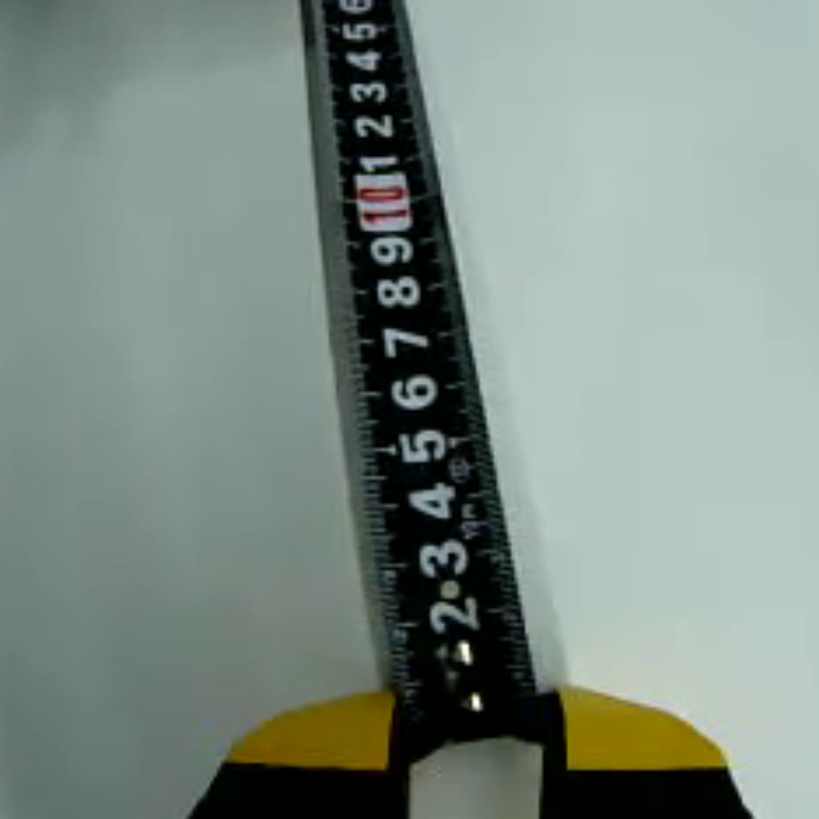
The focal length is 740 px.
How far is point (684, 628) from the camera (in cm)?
13.1
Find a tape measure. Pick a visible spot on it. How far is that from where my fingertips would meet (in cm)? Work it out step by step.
Where the fingertips would meet: at (498, 664), depth ≈ 12.5 cm
Tape measure: at (435, 526), depth ≈ 11.6 cm
Ahead = object depth - fingertip depth = 11.6 - 12.5 = -0.9 cm
Right of the fingertips ≈ -1.1 cm
Down from the fingertips ≈ -2.9 cm
Distance = √(ahead² + right² + down²) = √((-0.9)² + (-1.1)² + (-2.9)²) = 3.2 cm
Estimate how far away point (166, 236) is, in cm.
16.1
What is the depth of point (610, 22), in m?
0.178
